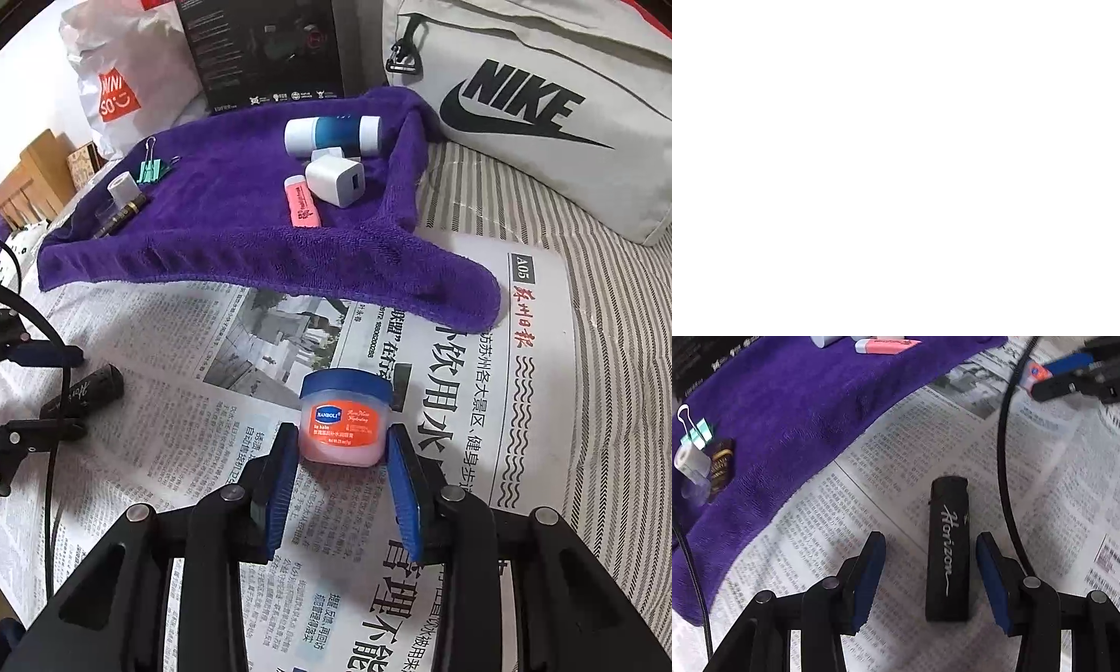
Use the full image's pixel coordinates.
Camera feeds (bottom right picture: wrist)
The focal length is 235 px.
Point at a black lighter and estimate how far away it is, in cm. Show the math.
Location: (948, 549)
Opposite edges: (928, 548), (970, 549)
Size in the image = sqrt((970 - 928)^2 + (549 - 548)^2) = 42 px
True size: about 2.1 cm
Depth = focal length * true size / size in the image = 235 * 2.1 / 42 = 11.8 cm
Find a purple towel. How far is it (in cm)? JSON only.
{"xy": [812, 396], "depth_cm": 17.7}
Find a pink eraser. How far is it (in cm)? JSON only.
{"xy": [887, 345], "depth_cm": 19.5}
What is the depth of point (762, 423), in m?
0.16
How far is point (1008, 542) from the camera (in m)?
0.12
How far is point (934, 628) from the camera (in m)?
0.10
